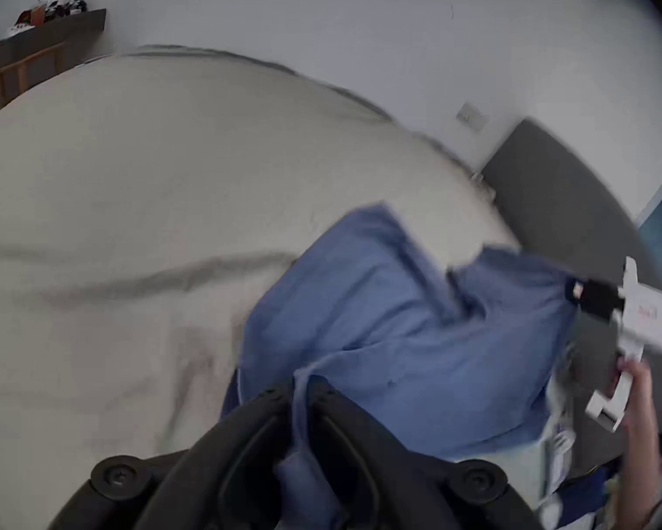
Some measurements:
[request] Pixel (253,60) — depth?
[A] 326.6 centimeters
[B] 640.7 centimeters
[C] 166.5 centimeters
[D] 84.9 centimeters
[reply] [D]
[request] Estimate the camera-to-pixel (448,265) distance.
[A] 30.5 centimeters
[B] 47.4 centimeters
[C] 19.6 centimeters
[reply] [B]
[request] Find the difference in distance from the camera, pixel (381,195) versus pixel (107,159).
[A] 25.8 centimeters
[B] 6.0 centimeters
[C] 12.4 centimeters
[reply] [A]
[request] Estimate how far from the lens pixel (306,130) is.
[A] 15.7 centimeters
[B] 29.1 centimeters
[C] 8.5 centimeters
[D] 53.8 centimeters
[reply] [D]
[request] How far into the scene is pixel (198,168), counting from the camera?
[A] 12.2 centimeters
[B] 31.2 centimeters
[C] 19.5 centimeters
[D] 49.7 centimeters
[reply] [B]
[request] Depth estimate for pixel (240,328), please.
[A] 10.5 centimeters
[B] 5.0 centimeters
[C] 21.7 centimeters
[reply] [C]
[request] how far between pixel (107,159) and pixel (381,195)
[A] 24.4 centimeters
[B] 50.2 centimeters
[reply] [B]
